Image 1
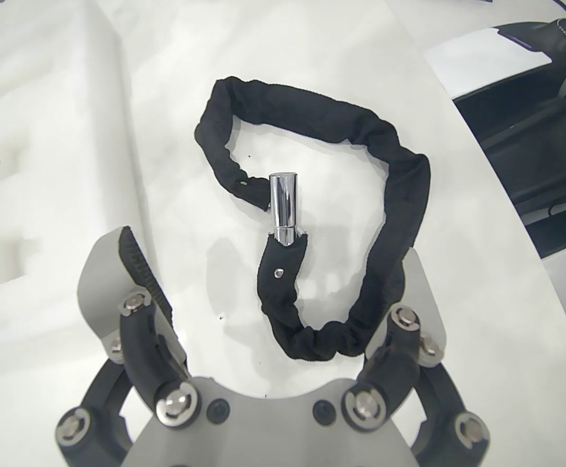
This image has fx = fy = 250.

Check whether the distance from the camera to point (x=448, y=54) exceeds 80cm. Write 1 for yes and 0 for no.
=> 0
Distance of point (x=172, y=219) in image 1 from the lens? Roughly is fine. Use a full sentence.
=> Seen from the camera, point (x=172, y=219) in image 1 lies at a depth of 20cm.
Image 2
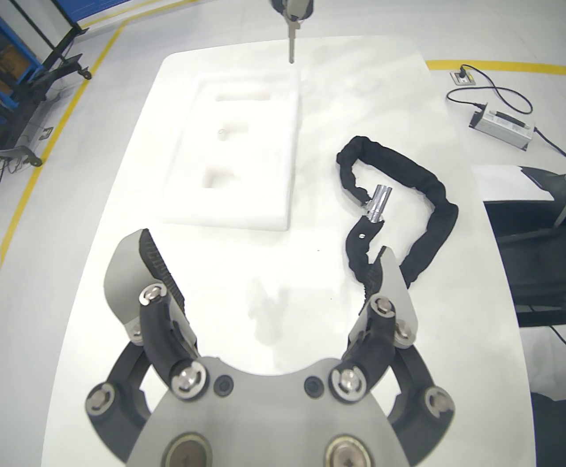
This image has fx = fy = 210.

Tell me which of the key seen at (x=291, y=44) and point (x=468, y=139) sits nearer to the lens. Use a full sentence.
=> Depth-wise, of the key seen at (x=291, y=44) and point (x=468, y=139), the nearer is the key seen at (x=291, y=44).
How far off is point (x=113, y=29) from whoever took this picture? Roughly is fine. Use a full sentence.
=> Along the camera's viewing axis, point (x=113, y=29) is 208cm out.
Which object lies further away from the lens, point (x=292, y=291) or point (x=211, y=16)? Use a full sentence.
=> When point (x=292, y=291) and point (x=211, y=16) are compared by camera distance, the farther is point (x=211, y=16).
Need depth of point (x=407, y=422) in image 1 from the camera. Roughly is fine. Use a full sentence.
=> The camera sees point (x=407, y=422) in image 1 at a depth of 16cm.
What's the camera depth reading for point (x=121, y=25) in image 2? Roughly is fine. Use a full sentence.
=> Point (x=121, y=25) in image 2 sits 209cm from the camera.
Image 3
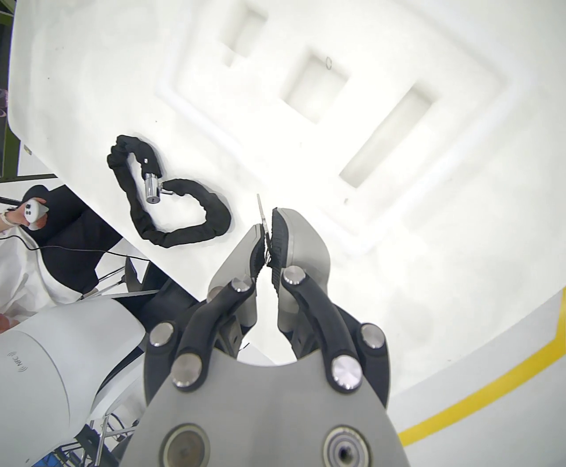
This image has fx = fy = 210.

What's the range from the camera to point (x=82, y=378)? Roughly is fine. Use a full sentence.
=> Point (x=82, y=378) lies at roughly 33cm from the camera.
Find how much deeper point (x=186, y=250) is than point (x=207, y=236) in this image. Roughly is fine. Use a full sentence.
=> In this image, point (x=186, y=250) is behind point (x=207, y=236) by roughly 6cm.
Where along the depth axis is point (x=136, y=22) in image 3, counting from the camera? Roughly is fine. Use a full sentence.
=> Point (x=136, y=22) in image 3 is at a depth of 27cm.
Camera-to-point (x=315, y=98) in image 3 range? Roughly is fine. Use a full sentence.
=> Point (x=315, y=98) in image 3 has a depth from the camera of 20cm.
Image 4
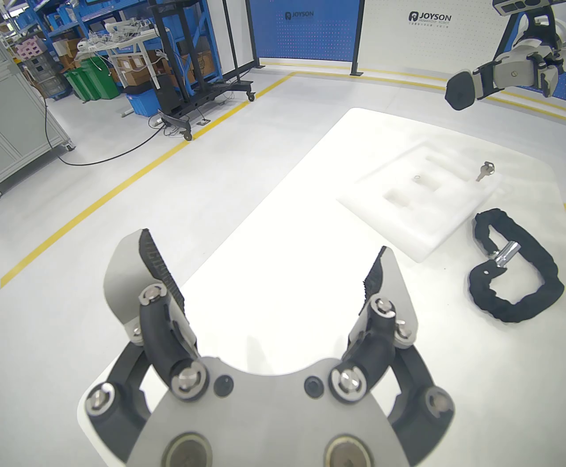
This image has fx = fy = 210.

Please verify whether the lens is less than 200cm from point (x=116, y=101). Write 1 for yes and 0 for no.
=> 0
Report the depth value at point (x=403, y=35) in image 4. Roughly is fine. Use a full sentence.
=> The distance between the lens and point (x=403, y=35) in image 4 is 213cm.
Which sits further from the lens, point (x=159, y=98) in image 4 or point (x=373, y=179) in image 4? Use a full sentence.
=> Of point (x=373, y=179) in image 4 and point (x=159, y=98) in image 4, the one farther from the camera is point (x=159, y=98) in image 4.
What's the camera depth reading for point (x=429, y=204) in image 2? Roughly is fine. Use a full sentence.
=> Point (x=429, y=204) in image 2 is at a depth of 29cm.
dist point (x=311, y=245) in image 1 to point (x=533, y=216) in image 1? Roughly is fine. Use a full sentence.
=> From point (x=311, y=245) in image 1 to point (x=533, y=216) in image 1 it is 55cm.
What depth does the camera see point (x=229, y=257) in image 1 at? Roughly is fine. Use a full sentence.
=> From the lens, point (x=229, y=257) in image 1 is about 19cm away.
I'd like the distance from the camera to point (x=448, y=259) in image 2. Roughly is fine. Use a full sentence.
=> The camera's distance to point (x=448, y=259) in image 2 comes out to 26cm.
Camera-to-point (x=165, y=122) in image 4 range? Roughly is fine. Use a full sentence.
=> Seen from the camera, point (x=165, y=122) in image 4 lies at a depth of 212cm.
